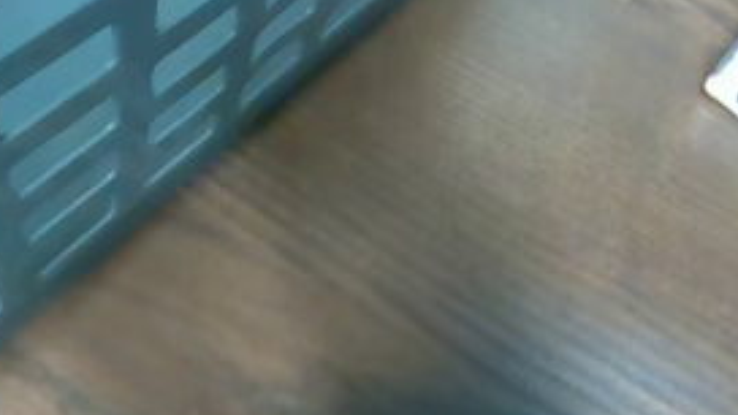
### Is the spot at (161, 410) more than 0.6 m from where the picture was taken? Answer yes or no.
no

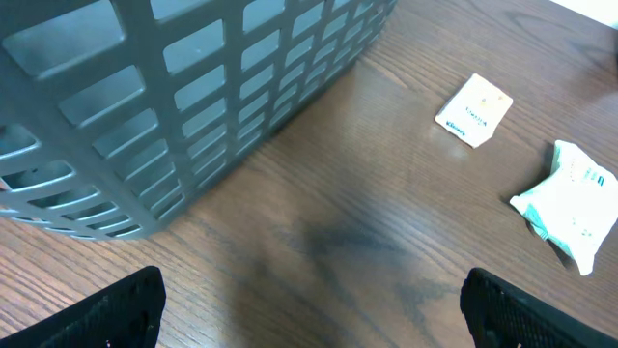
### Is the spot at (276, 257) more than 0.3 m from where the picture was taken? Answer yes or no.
no

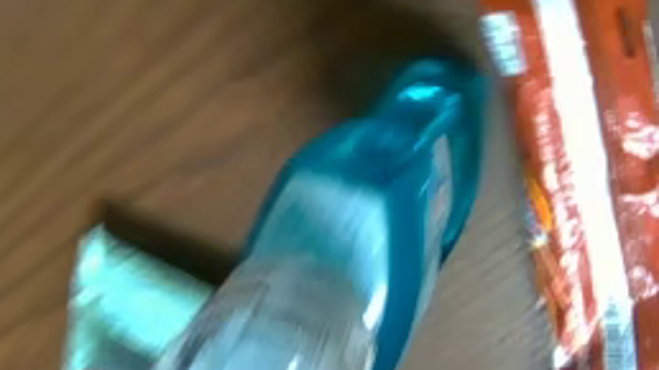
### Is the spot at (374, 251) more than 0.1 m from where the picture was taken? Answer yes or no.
yes

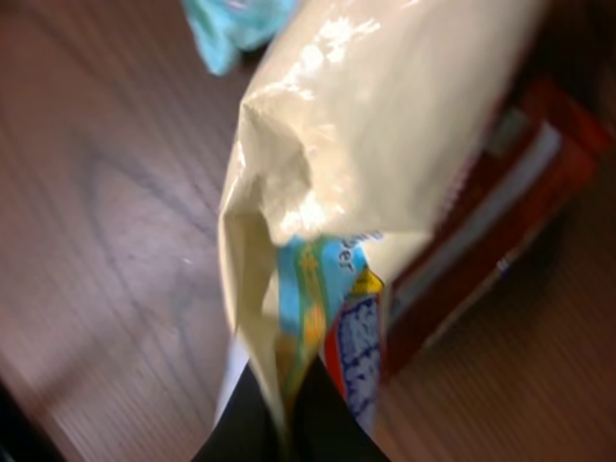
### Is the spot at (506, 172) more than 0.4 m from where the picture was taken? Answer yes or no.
no

